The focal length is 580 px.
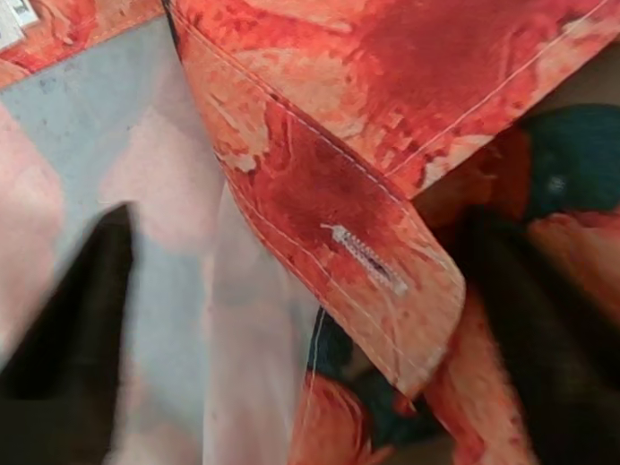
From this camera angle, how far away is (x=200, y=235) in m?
0.150

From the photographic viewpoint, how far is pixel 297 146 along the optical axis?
11.3cm

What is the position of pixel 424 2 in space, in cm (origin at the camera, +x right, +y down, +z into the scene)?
(2.1, -4.4, 11.1)

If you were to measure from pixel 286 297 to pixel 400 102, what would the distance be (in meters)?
0.053

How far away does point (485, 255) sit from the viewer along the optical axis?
110mm

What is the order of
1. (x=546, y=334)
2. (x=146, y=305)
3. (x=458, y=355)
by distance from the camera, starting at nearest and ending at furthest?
(x=546, y=334) → (x=458, y=355) → (x=146, y=305)

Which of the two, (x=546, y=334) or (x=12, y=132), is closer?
(x=546, y=334)

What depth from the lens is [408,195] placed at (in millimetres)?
104

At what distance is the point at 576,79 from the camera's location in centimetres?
10.6

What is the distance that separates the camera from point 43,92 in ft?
0.566

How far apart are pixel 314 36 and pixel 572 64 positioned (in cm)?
4.7

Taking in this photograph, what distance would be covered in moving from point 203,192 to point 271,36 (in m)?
0.050

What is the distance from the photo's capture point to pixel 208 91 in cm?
12.1

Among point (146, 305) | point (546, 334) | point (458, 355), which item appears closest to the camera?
point (546, 334)

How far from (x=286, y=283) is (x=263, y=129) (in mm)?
39

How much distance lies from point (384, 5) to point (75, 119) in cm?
10.1

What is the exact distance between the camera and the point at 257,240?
0.457 ft

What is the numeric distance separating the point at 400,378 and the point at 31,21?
145 millimetres

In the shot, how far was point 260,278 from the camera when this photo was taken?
13.9 centimetres

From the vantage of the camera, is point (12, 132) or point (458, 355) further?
point (12, 132)

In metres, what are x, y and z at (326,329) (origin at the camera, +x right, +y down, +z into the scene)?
(0.003, 0.021, 0.126)

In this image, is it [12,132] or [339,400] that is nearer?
[339,400]

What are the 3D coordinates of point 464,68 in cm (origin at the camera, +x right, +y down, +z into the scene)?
(2.8, -3.0, 10.7)
